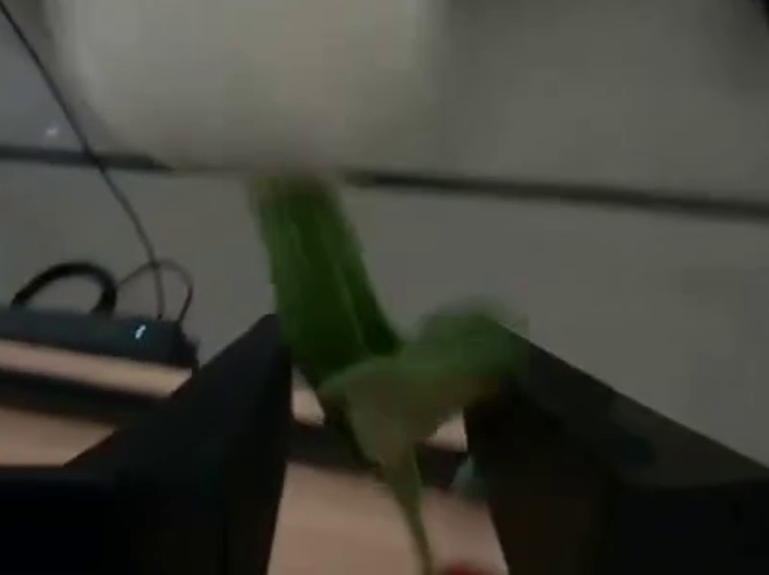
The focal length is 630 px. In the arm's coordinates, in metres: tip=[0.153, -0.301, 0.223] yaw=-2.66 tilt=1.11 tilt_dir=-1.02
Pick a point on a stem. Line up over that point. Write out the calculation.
Stem: pixel (325, 299)
Where the gripper would land: (379, 340)
Offset right in the image ≈ -0.006 m
Offset up in the image ≈ -0.010 m (measured in the arm's xy plane; from this camera angle, the point appears above the landing spot)
Image right, in the arm's axes = (cos(yaw), sin(yaw)) = (cos(-2.66), sin(-2.66)) = (-0.886, -0.463)
Image up, in the arm's axes = (-sin(yaw), cos(yaw)) = (0.463, -0.886)
Move = offset right × image right + offset up × image up = -0.006 × (-0.886, -0.463) + (-0.010) × (0.463, -0.886) = (0.001, 0.012) m
Goal = tip + move = (0.153, -0.301) + (0.001, 0.012) = (0.154, -0.289) m
Length of the move = √(0.001² + 0.012²) = 0.012 m
Lined up already (within 0.02 m)? 0.012 < 0.02, so yes
